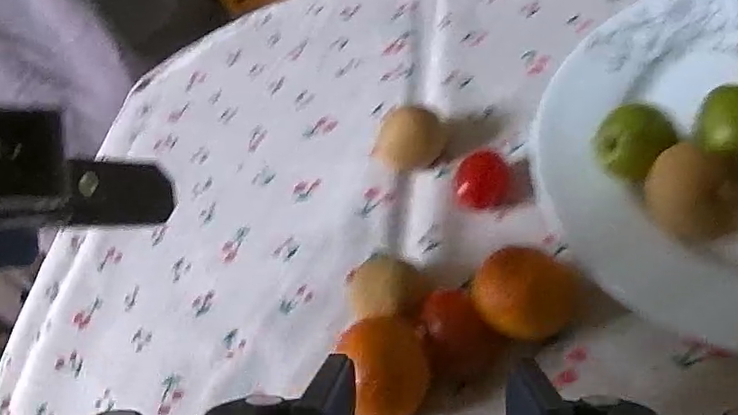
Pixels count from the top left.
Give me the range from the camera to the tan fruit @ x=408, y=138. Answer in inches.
10.5 in
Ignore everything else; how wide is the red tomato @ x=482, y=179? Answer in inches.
0.8 in
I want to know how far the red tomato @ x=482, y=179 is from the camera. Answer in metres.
0.245 m
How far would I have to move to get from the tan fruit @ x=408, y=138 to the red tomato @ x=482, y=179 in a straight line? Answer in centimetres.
4.0 cm
